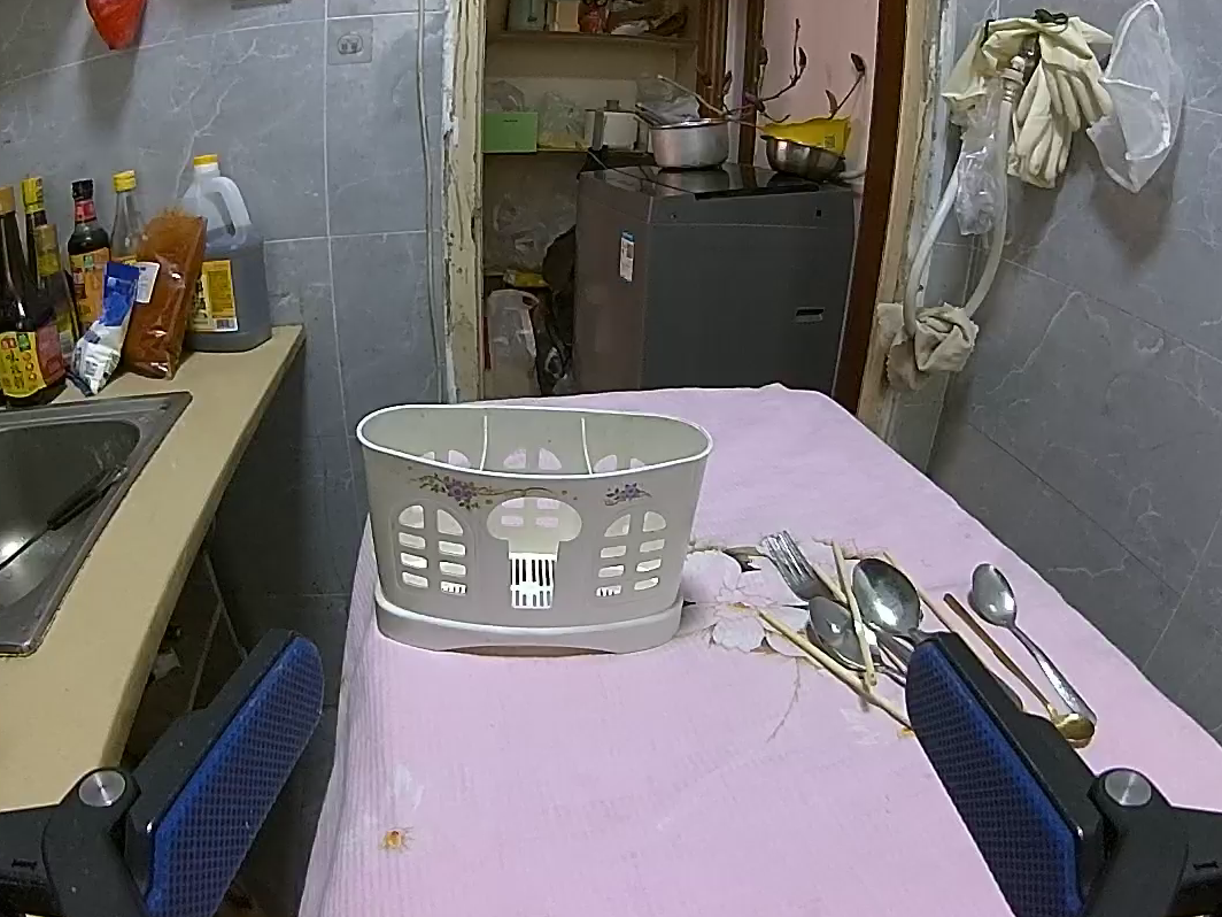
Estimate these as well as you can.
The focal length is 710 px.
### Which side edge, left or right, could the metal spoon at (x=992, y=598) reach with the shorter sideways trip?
Right

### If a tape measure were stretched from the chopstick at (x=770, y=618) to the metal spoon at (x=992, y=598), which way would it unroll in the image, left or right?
Right

